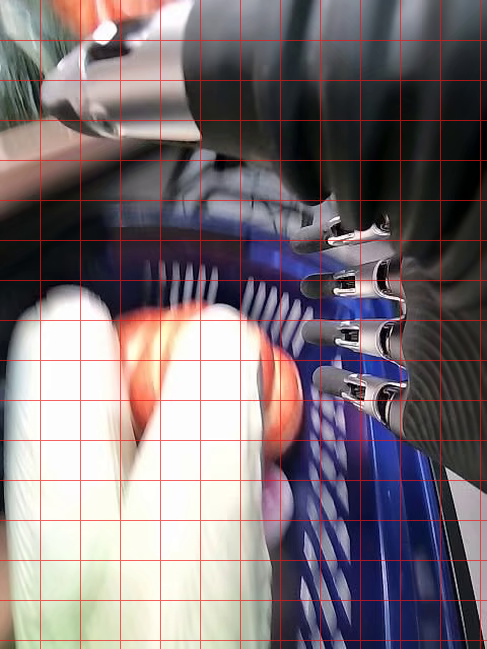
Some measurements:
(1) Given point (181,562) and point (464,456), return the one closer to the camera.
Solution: point (464,456)
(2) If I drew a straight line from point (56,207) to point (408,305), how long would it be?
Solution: 25.9 cm
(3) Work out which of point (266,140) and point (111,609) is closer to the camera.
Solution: point (266,140)
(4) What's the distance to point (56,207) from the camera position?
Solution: 25.0 cm
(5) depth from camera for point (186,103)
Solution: 6.0 cm
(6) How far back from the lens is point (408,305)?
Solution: 7.7 cm
